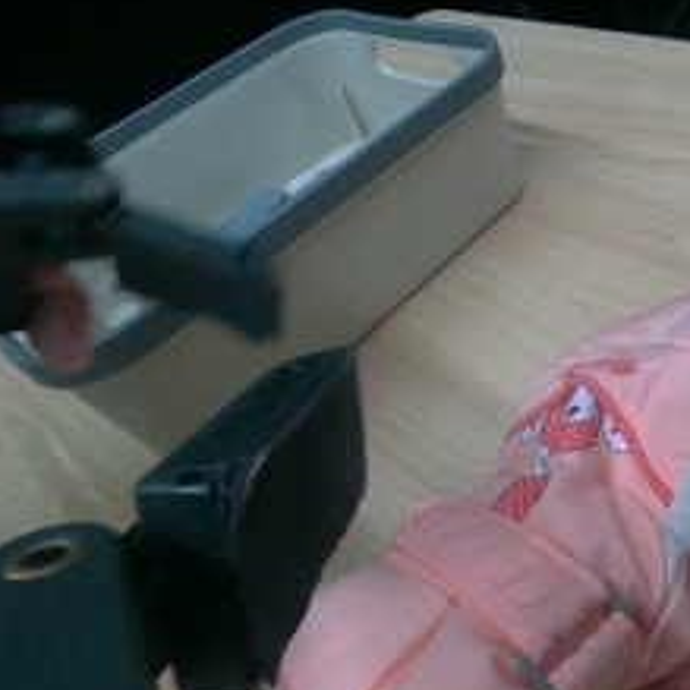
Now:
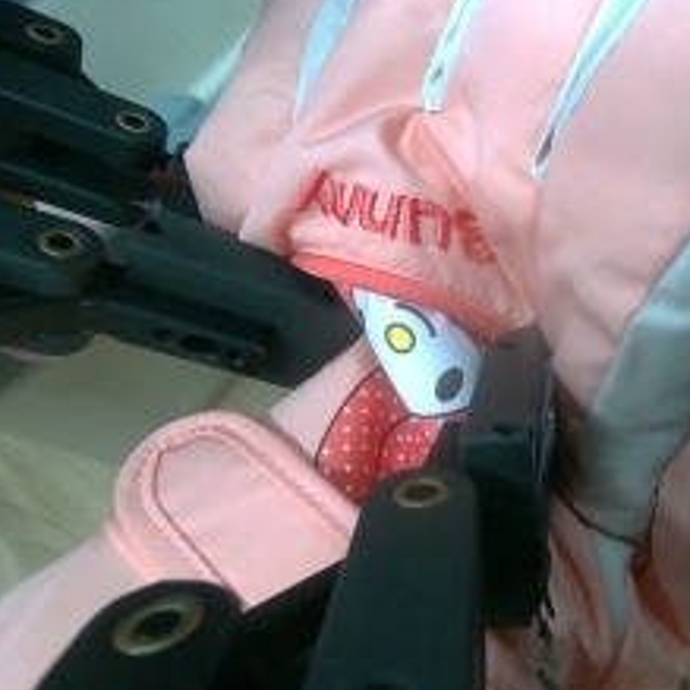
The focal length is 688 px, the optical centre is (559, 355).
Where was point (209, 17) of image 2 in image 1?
[304, 136]
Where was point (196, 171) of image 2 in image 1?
moved
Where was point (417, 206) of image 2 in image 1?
moved
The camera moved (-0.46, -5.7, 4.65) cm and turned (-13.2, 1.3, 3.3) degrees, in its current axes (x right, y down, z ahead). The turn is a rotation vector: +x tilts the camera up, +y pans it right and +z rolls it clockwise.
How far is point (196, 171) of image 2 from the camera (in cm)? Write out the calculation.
Match in image 1: it moved, so can't triangulate
Estimated depth ≈ 11.4 cm
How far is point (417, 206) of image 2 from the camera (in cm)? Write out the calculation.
Match in image 1: it moved, so can't triangulate
Estimated depth ≈ 8.3 cm
